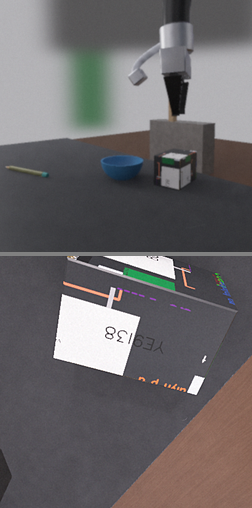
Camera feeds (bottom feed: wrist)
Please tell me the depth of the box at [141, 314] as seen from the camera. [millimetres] Depth: 146 millimetres.
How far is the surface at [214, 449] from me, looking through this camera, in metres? That's 1.276 metres.
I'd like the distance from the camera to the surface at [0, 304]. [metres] It's roughly 0.214 metres from the lens.
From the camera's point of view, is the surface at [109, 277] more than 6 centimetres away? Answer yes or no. yes
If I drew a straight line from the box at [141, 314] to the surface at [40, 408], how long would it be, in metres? Straight line: 0.152 metres.
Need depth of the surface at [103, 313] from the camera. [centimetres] Maybe 14.8 centimetres.
